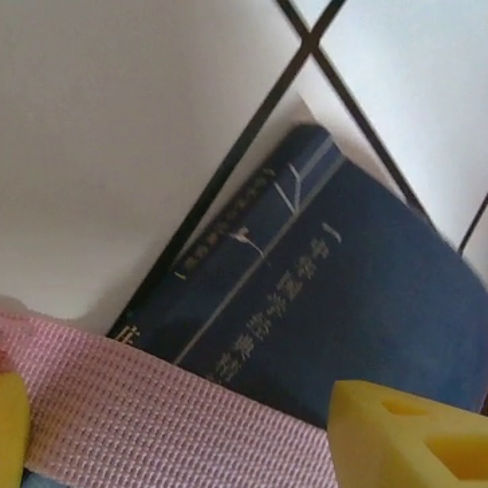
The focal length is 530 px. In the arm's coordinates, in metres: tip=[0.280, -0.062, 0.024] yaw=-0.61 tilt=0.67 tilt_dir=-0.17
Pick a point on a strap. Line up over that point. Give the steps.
Strap: at (173, 424)
Going straight down, the gripper lands at: (170, 399)
Gap right in the picture ≈ 0.001 m
Gap up in the picture ≈ -0.004 m
Picture right, in the arm's axes = (cos(yaw), sin(yaw)) = (cos(-0.61), sin(-0.61)) = (0.820, -0.573)
Picture up, in the arm's axes = (-sin(yaw), cos(yaw)) = (0.573, 0.820)
Move = gap right × picture right + gap up × picture up = 0.001 × (0.820, -0.573) + (-0.004) × (0.573, 0.820) = (-0.001, -0.004) m
Target = tip + move = (0.280, -0.062) + (-0.001, -0.004) = (0.279, -0.066) m
Length of the move = √((-0.001)² + (-0.004)²) = 0.004 m
Lined up before moving (within 0.02 m)? 0.004 < 0.02, so yes
